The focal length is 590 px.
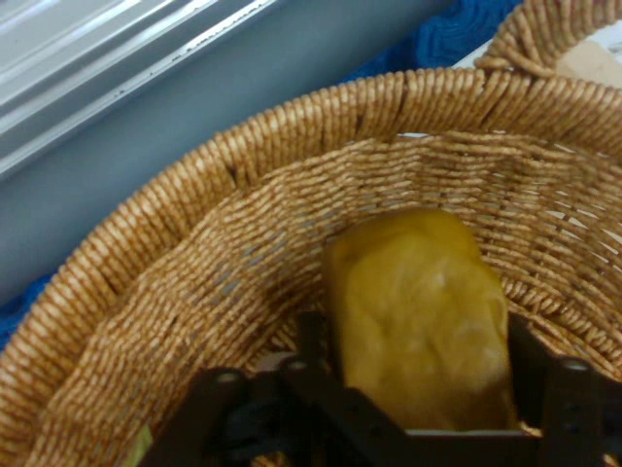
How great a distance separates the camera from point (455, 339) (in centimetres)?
14.4

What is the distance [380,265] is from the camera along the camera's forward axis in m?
0.152

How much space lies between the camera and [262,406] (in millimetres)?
125

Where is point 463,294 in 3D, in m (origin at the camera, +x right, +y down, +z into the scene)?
(0.038, 0.016, 0.148)

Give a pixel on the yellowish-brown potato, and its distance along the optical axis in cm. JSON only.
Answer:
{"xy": [417, 312], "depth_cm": 14.8}

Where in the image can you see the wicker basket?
(126, 292)

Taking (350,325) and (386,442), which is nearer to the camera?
(386,442)

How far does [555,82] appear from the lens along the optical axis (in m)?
0.154

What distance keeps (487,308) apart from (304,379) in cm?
5.4

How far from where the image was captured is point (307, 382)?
11.9cm

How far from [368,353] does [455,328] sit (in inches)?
0.87

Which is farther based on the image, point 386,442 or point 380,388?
point 380,388

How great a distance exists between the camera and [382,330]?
147mm

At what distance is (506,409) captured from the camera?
0.460 feet

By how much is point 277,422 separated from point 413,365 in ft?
0.119

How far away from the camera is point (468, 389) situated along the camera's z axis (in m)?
0.141

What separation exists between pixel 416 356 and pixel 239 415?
0.046 metres

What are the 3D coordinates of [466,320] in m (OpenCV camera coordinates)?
(0.038, 0.022, 0.145)
